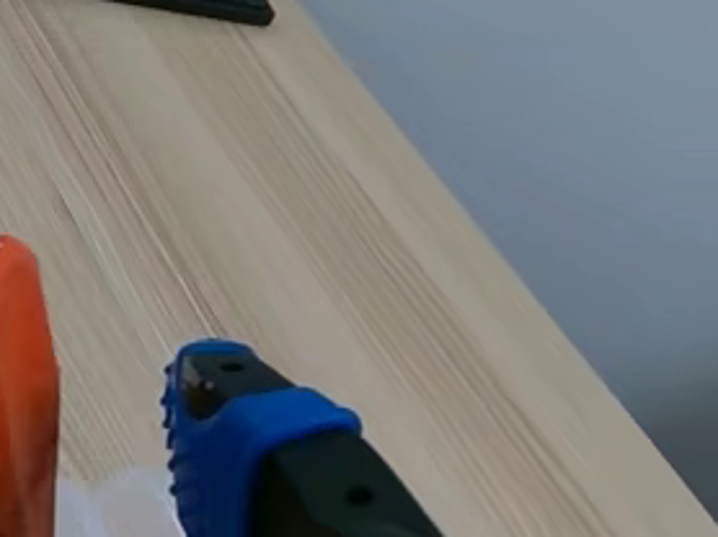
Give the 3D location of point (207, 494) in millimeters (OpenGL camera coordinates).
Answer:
(-16, -25, -108)

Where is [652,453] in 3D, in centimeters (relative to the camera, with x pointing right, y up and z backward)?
(13.8, -8.9, -50.5)

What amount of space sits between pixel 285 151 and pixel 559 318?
422mm

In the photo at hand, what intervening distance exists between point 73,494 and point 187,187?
18.4 cm

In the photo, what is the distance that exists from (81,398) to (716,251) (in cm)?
62.1

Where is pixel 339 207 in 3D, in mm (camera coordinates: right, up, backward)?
(-11, 29, -507)

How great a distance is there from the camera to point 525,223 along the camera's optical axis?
0.826 metres

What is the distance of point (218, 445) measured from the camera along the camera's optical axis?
0.104 metres

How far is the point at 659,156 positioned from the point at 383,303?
15.38 inches

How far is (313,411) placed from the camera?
0.102 m

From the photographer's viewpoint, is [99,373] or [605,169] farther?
[605,169]

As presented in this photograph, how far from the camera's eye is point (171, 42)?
0.532 m

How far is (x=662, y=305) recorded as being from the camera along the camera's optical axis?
86.1 cm

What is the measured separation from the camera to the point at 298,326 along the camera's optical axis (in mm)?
422

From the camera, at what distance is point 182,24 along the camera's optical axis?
1.808 ft

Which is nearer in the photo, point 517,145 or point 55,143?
point 55,143

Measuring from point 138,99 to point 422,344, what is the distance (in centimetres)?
17.5

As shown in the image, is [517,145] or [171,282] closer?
[171,282]

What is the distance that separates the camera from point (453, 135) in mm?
787

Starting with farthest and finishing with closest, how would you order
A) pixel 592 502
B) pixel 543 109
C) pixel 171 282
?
pixel 543 109 > pixel 592 502 > pixel 171 282

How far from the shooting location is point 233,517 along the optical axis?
102mm

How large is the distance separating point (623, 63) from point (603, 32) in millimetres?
28

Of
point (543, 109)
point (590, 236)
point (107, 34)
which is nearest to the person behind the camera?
point (107, 34)
